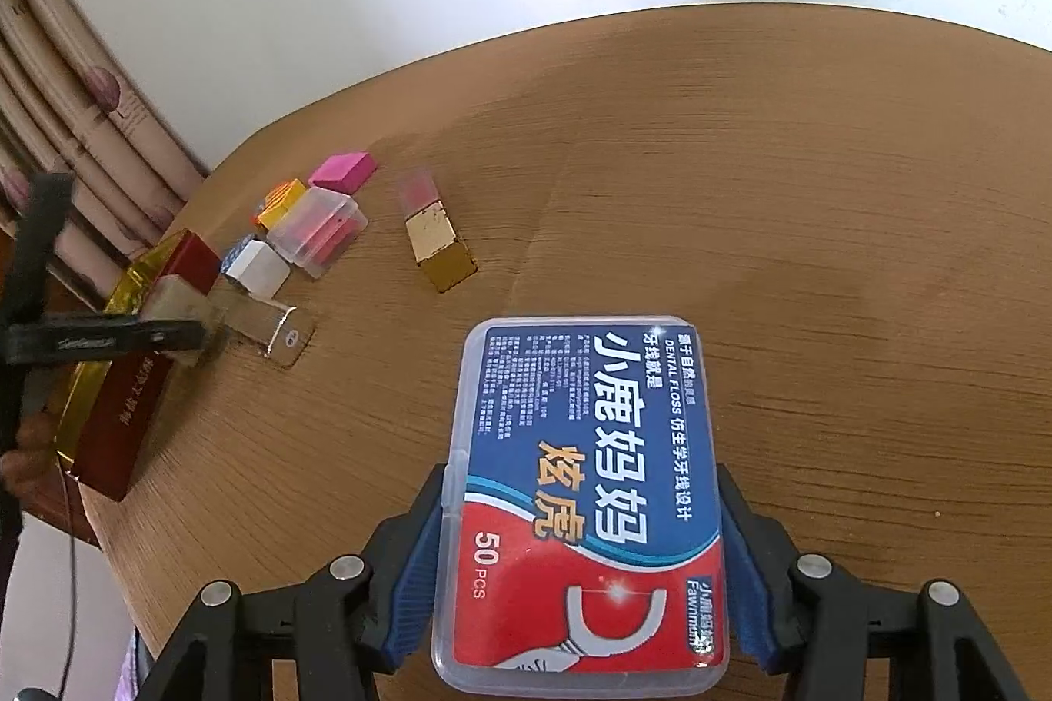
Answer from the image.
What's the range from the camera to the pink block near column 344, row 171? In cm, please. A rough figure will do. Answer in JSON.
=> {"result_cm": 29}
What's the range from the camera to the blue-red label? In cm, please. A rough figure will do. Answer in JSON.
=> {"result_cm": 9}
Is the width of the blue-red label above 2.8 centimetres? Answer in JSON.
=> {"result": true}
